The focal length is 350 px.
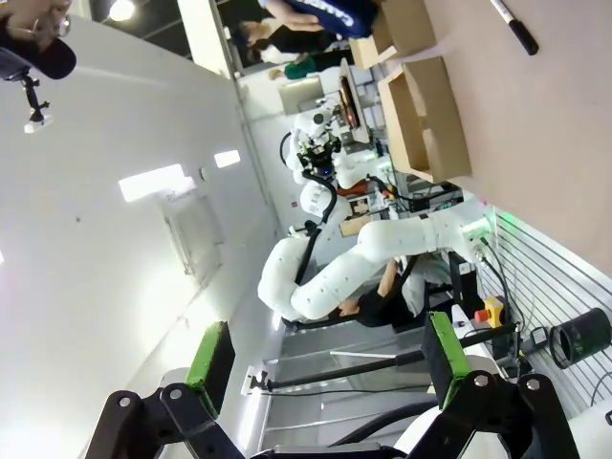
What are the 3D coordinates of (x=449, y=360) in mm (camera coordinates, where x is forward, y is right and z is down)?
(106, 49, 42)

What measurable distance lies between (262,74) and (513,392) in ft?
22.513

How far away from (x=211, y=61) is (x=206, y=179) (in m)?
3.023

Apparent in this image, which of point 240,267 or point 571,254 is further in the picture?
point 240,267

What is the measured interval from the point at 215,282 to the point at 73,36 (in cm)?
263.1

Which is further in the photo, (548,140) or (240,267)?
(240,267)

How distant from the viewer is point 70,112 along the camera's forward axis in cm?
186.5

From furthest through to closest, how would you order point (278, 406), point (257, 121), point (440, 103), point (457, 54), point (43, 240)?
point (257, 121) → point (278, 406) → point (43, 240) → point (440, 103) → point (457, 54)

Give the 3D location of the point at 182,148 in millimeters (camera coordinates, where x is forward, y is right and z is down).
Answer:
(3471, -1308, -933)

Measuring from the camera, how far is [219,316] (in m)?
3.285

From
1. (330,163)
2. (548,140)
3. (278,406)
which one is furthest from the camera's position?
(278,406)

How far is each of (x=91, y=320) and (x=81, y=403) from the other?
49.5 centimetres

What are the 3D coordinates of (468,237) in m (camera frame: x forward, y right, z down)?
(0.929, 0.467, 0.003)

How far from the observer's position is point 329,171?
3.958 ft

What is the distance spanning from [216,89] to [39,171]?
3.950 meters

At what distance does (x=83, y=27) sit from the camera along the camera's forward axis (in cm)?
200.8

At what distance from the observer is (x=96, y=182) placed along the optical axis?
80.91 inches

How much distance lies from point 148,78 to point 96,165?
1437 millimetres

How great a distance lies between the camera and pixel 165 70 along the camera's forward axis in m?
3.411

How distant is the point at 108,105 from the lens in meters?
2.313

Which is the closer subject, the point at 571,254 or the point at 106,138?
the point at 571,254

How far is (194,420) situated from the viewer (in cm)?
8.8

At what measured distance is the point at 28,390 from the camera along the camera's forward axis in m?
1.157
